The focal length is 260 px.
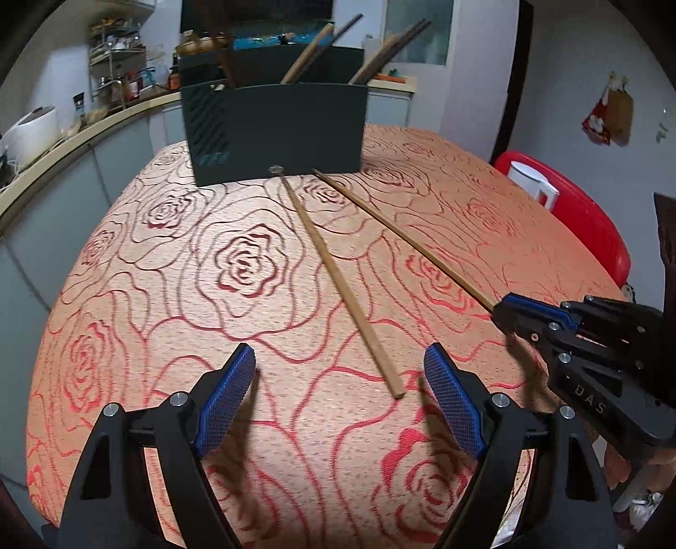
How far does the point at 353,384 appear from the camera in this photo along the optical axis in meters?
0.12

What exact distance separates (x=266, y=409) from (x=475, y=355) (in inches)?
4.82

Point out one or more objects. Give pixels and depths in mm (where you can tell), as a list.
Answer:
- white jug (532, 182): 551 mm
- red chair (592, 220)
- dark utensil holder (277, 131): 247 mm
- rose-patterned tablecloth (254, 262): 182 mm

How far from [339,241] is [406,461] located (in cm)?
16.2

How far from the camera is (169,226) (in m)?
0.21

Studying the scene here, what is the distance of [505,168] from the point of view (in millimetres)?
720

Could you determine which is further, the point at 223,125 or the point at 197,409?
the point at 223,125

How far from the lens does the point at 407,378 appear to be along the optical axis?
129 mm

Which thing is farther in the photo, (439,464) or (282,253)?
(282,253)

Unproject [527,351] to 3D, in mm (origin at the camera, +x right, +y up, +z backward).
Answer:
(132, -49, -140)

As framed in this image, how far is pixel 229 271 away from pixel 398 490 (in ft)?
0.56

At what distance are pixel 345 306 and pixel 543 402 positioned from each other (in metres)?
0.15

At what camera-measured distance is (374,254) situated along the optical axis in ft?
0.65

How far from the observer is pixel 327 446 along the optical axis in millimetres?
102

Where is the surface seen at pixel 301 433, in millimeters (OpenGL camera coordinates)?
(-17, -71, -105)

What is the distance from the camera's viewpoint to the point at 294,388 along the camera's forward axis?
121mm

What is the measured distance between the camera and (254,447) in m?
0.10

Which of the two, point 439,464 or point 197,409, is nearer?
point 197,409
